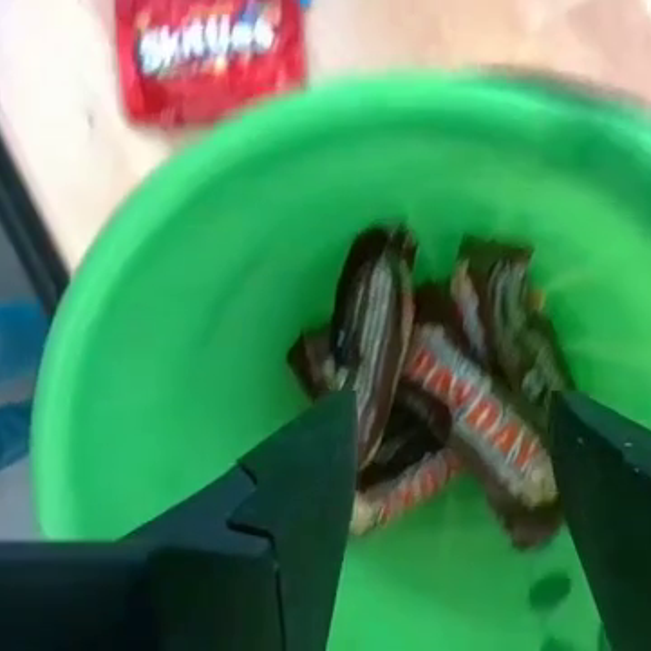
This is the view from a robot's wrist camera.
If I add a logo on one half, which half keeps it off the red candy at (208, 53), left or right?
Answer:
right
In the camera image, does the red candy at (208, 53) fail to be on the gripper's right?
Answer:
yes
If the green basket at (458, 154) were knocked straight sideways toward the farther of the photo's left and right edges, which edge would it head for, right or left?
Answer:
left
